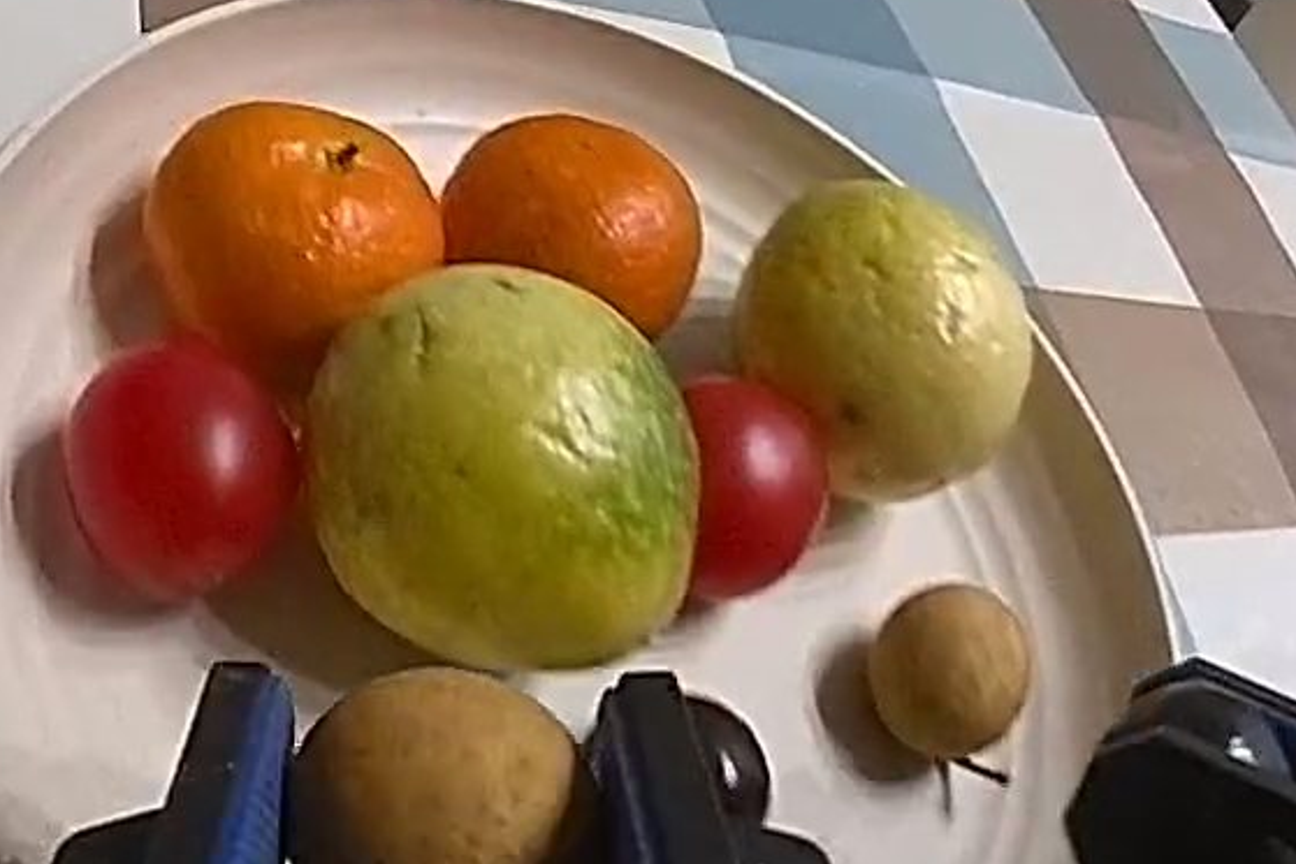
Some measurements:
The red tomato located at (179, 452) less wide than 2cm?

no

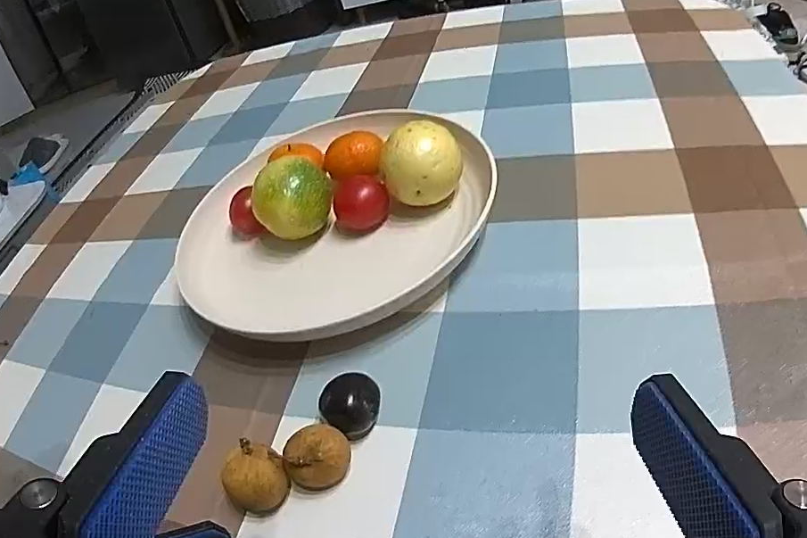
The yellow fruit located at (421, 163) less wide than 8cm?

yes

